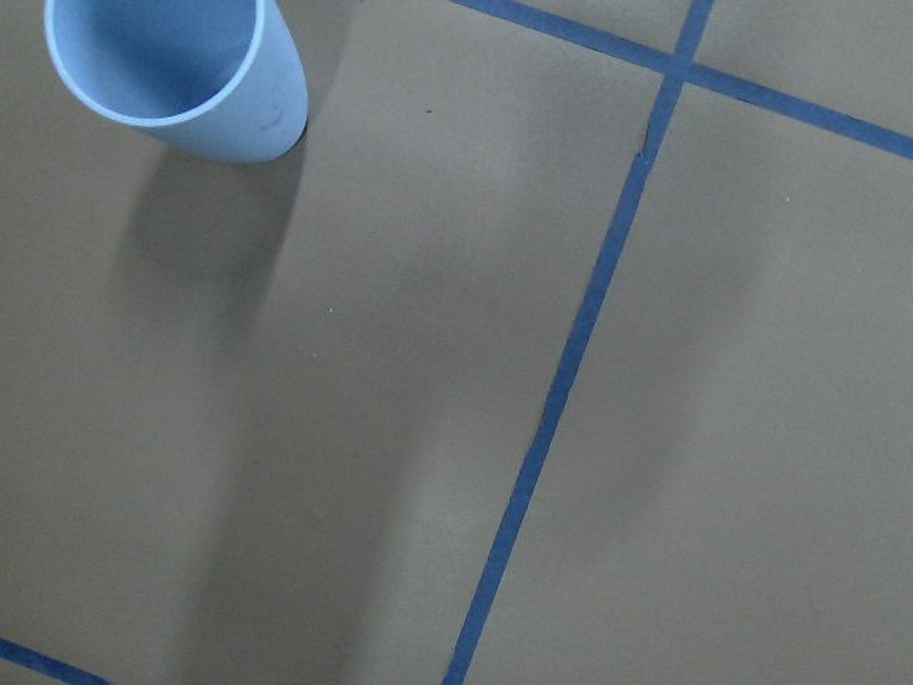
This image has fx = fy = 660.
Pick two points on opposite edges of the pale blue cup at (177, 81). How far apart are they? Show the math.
Real size ≈ 9.5 cm
Opposite edges: (63, 81), (304, 81)
Apparent size = 304 − 63 = 241 px
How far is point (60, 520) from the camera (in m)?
0.340
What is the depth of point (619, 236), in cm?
32.7
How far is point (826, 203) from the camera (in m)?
0.323
